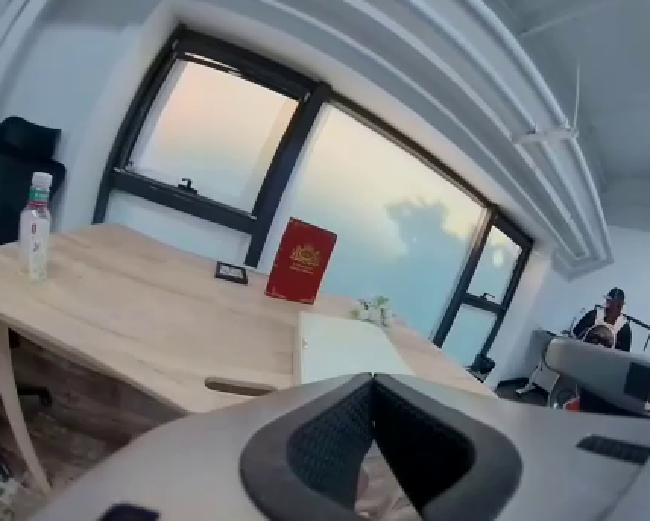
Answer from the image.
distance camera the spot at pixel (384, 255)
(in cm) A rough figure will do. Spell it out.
one hundred fifty-seven centimetres
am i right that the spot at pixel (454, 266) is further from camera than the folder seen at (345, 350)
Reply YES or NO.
YES
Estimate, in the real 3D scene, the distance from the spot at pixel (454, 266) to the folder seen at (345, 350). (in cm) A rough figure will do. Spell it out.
one hundred sixty-eight centimetres
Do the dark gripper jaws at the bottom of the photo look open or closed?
The jaws look closed, with their tips meeting.
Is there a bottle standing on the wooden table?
Yes, on the left side.
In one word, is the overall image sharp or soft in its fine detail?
Soft
